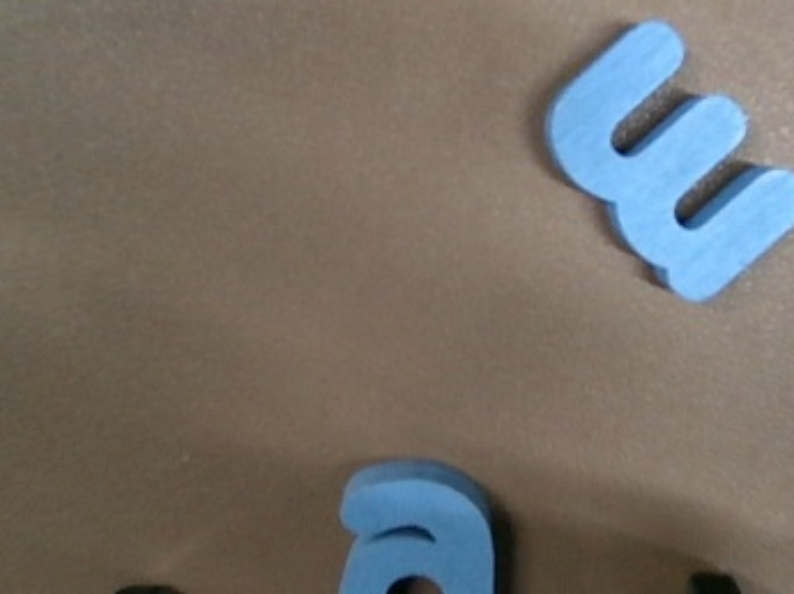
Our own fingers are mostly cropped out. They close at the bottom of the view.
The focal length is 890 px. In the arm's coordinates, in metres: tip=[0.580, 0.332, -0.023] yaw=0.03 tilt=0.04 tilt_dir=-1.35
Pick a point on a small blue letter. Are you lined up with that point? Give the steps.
Small blue letter: pixel (417, 516)
Spot straight below the gripper: (427, 590)
Gap right in the image ≈ 0.001 m
Gap up in the image ≈ 0.027 m
Image right, in the arm's axes = (cos(yaw), sin(yaw)) = (cos(0.03), sin(0.03)) = (1.000, 0.030)
Image up, in the arm's axes = (-sin(yaw), cos(yaw)) = (-0.030, 1.000)
Move = gap right × image right + gap up × image up = 0.001 × (1.000, 0.030) + 0.027 × (-0.030, 1.000) = (0.000, 0.027) m
Goal = tip + move = (0.580, 0.332) + (0.000, 0.027) = (0.580, 0.359) m
Length of the move = √(0.000² + 0.027²) = 0.027 m
Lined up (within 0.02 m)? 0.027 ≥ 0.02, so no
